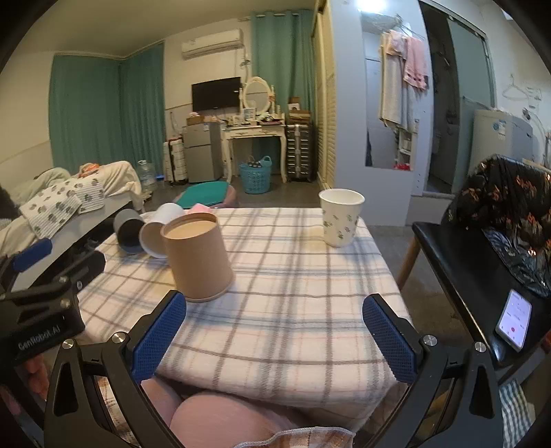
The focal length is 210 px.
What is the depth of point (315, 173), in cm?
256.0
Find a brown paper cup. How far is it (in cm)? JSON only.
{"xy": [192, 238], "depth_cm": 21.5}
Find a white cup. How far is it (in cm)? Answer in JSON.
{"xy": [341, 206], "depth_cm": 30.1}
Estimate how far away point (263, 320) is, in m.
0.220
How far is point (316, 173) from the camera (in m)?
2.554
